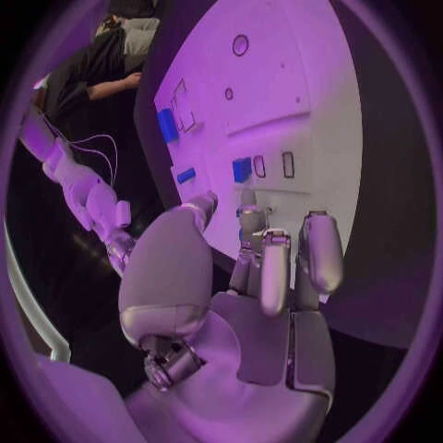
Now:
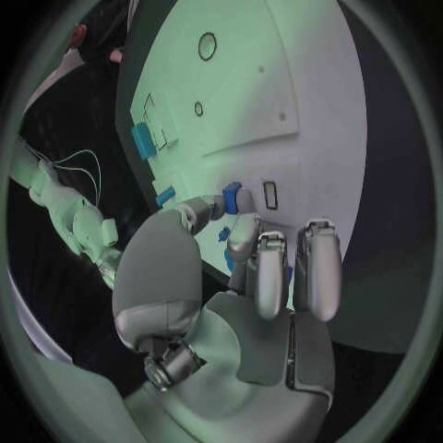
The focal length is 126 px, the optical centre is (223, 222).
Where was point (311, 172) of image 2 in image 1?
[321, 145]
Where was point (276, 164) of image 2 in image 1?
[293, 139]
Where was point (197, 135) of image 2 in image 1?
[224, 116]
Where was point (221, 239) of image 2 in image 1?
[238, 215]
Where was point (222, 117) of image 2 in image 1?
[250, 101]
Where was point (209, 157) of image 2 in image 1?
[233, 136]
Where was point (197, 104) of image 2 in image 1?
[228, 90]
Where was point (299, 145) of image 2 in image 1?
[311, 123]
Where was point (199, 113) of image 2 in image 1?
[229, 98]
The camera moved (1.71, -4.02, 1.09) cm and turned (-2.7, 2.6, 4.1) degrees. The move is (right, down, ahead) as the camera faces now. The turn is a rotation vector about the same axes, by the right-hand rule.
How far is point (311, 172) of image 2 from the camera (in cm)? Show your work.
Match in image 1: (321, 145)
Lens distortion: too large to triangulate
Depth ≈ 8.4 cm
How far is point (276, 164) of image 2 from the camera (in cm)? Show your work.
Match in image 1: (293, 139)
Lens distortion: too large to triangulate
Depth ≈ 9.7 cm
